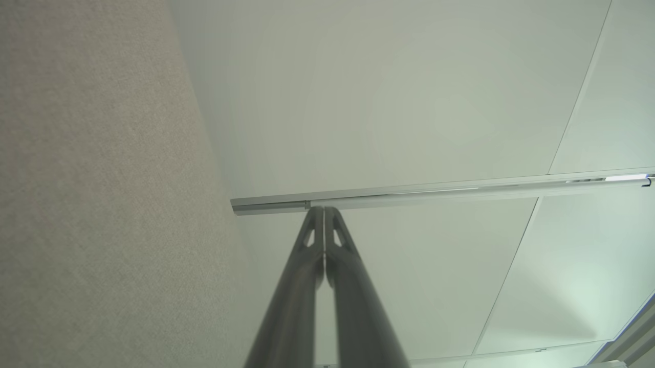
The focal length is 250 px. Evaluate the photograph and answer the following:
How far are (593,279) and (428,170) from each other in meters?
0.986

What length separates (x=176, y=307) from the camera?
0.233 meters

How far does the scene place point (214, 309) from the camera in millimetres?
304

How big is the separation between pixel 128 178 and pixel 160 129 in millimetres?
75

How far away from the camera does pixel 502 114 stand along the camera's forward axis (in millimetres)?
642

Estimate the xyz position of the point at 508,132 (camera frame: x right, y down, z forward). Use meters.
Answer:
(0.494, -0.172, 0.667)

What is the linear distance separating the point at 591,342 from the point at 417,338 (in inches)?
35.91

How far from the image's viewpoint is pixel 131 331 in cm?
17.9

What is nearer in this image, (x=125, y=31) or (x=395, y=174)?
(x=125, y=31)

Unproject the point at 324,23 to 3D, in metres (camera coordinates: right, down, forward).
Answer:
(-0.006, -0.368, 0.525)

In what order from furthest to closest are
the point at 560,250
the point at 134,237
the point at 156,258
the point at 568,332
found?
the point at 568,332
the point at 560,250
the point at 156,258
the point at 134,237

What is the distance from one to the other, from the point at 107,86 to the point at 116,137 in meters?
0.040

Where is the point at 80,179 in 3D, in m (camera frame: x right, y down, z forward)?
(-0.160, -0.011, 0.156)

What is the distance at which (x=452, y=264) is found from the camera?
92.2 cm

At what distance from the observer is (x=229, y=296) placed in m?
0.356

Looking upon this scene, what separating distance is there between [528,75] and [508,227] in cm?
49.7

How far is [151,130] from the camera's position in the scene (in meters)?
0.234

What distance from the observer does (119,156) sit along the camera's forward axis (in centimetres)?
19.1

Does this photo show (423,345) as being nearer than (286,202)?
No

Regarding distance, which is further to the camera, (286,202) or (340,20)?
(286,202)

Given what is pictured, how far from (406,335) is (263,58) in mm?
1226

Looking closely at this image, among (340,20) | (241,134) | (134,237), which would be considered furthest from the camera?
(241,134)

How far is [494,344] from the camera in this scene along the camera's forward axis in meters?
1.176
